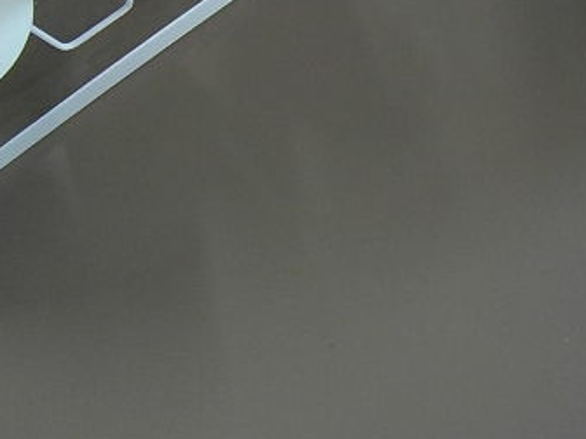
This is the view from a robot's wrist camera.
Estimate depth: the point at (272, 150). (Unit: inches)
It's roughly 15.9 in from the lens.
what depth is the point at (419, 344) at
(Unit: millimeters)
373 mm from the camera.
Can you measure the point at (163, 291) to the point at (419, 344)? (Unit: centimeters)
approx 12.7 cm
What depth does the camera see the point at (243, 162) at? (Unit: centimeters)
40.6 cm, roughly.
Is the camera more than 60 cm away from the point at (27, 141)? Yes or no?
no
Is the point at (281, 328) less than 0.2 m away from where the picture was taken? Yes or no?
no
